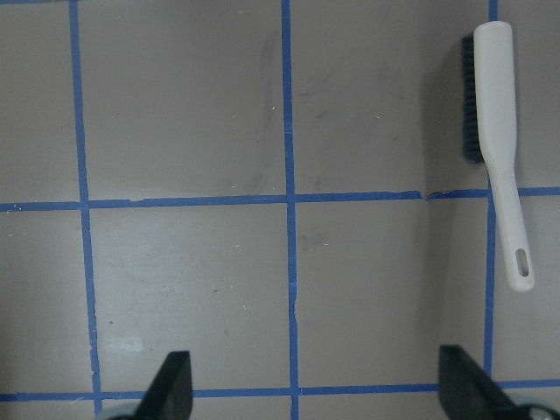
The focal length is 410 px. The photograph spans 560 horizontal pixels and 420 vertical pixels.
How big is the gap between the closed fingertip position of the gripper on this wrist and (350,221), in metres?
0.331

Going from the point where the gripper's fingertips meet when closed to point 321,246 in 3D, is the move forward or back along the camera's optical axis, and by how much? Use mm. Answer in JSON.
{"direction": "forward", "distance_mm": 324}

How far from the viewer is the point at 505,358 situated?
497mm

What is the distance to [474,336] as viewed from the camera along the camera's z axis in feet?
1.623

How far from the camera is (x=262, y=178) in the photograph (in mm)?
476

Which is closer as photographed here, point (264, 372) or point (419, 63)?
point (419, 63)

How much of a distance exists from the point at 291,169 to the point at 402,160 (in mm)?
130

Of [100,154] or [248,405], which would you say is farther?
[248,405]

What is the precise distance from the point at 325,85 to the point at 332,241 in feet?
0.597

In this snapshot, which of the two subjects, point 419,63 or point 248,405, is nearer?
point 419,63

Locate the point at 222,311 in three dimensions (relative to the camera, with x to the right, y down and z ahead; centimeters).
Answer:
(-7.1, 12.2, 49.2)

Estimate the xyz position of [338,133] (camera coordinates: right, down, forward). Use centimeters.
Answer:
(6.6, -9.1, 47.1)

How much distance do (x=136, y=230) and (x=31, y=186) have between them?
133 millimetres

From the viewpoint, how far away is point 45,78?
46.5 cm

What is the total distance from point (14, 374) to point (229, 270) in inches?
11.80

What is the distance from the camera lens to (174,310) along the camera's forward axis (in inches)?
19.38

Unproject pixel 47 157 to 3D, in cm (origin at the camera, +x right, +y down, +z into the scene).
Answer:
(-27.3, -6.4, 47.4)

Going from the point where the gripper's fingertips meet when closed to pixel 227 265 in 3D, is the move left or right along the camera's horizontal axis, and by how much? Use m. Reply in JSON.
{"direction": "left", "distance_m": 0.077}

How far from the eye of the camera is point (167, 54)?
0.462m

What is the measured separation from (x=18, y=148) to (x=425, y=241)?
0.491 m

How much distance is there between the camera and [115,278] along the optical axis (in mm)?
488

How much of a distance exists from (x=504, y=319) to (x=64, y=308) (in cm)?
53.5

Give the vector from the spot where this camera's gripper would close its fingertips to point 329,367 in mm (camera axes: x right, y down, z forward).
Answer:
(47, 135, 339)

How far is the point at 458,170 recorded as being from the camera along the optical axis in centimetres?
47.5

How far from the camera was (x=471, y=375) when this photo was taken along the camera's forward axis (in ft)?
0.402
